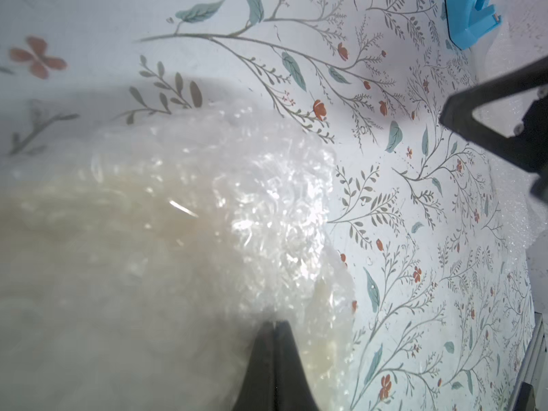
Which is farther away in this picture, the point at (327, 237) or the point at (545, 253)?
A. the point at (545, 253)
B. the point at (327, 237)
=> A
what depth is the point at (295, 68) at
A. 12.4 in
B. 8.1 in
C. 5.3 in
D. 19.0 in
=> C
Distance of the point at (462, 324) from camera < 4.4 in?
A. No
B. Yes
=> A
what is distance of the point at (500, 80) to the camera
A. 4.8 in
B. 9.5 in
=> A
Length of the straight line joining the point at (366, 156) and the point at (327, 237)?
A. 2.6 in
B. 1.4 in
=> A
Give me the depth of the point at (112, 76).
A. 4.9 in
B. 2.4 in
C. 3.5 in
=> C
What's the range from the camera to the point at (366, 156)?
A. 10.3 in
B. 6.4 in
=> B
